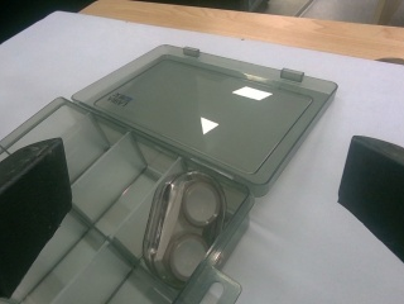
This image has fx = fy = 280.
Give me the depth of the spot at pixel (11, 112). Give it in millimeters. 313 mm
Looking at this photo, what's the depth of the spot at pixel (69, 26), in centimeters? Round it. 45 cm
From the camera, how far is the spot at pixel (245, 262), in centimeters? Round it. 17 cm
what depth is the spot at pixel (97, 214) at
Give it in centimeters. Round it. 20 cm
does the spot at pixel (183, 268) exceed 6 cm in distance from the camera Yep
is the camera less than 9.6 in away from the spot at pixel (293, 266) Yep
